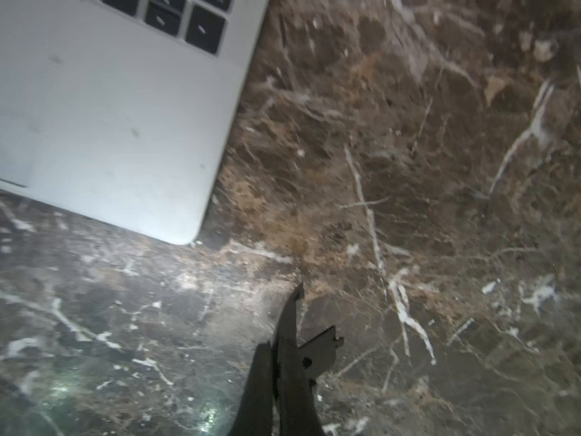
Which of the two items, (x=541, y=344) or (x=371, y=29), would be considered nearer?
(x=371, y=29)

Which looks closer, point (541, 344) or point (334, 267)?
point (334, 267)

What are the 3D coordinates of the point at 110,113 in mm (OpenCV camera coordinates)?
(-89, -48, 115)

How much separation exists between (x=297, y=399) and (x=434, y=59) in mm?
173

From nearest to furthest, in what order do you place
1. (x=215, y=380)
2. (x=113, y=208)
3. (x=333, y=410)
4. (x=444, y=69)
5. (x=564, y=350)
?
1. (x=113, y=208)
2. (x=444, y=69)
3. (x=215, y=380)
4. (x=333, y=410)
5. (x=564, y=350)

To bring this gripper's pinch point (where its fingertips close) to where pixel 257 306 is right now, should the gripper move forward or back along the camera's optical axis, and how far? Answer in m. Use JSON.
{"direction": "forward", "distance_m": 0.066}

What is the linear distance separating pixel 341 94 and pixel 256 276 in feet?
0.374

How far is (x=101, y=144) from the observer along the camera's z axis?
0.384ft

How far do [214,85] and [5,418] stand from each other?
9.39 inches

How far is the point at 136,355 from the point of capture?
0.154 meters

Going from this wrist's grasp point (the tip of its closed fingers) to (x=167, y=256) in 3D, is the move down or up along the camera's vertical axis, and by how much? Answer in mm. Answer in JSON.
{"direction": "up", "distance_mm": 28}

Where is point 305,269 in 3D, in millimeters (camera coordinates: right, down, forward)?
(9, 31, 161)

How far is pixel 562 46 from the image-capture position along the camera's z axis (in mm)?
157

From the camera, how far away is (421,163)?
158 mm

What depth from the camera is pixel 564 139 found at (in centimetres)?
17.2

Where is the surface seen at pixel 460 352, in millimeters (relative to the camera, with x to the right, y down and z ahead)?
(132, 98, 199)

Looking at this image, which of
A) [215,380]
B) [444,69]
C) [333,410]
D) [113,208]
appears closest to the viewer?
[113,208]

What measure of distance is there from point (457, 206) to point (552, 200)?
72 millimetres

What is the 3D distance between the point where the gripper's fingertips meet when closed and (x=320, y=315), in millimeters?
80

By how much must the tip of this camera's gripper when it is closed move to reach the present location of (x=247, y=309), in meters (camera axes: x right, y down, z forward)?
(-0.024, 0.006, 0.065)

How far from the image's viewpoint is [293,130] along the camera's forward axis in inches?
5.53

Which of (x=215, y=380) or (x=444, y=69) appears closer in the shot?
(x=444, y=69)

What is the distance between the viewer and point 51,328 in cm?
14.1

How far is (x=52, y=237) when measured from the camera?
130mm

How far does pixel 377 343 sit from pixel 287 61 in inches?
7.27

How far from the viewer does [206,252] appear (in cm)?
14.7

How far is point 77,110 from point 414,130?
0.602 ft
